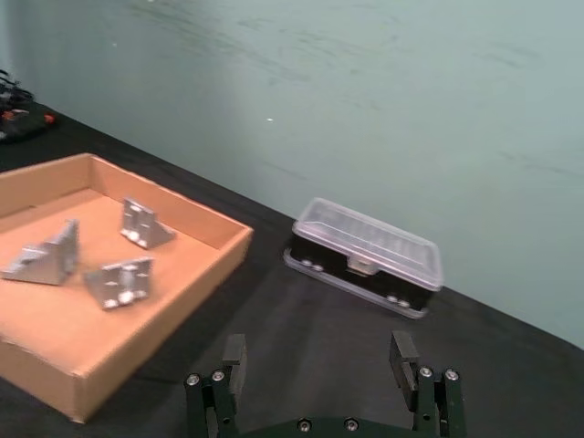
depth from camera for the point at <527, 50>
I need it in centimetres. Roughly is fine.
about 53 cm
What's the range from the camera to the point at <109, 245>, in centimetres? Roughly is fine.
about 32 cm
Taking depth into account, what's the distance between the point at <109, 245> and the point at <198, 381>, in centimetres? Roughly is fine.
about 23 cm
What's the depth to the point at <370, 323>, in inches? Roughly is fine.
about 13 in
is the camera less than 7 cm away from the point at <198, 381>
no
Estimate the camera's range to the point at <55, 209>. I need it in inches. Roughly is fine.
about 14 in
